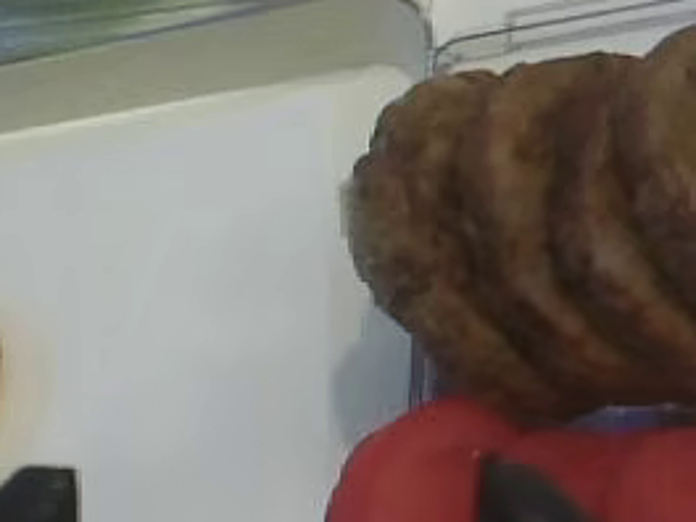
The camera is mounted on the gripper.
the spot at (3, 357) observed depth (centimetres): 39.6
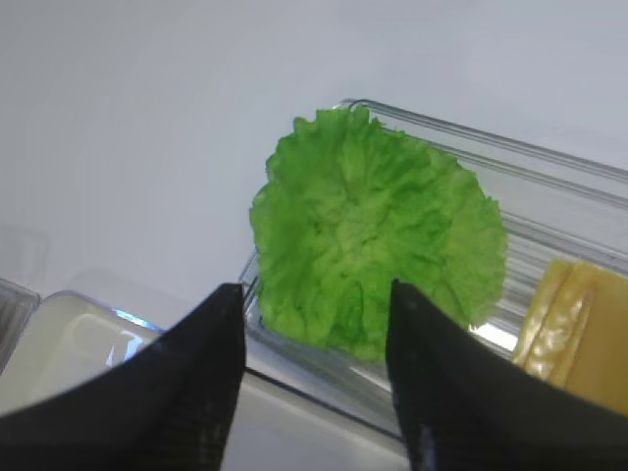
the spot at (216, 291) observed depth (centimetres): 11.2
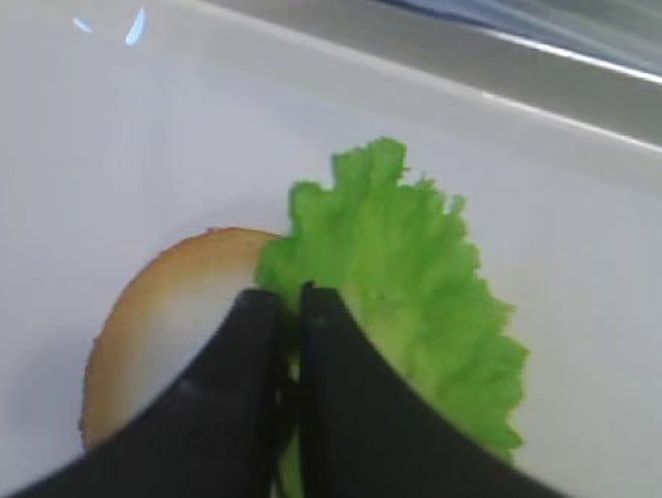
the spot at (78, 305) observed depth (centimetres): 24.7
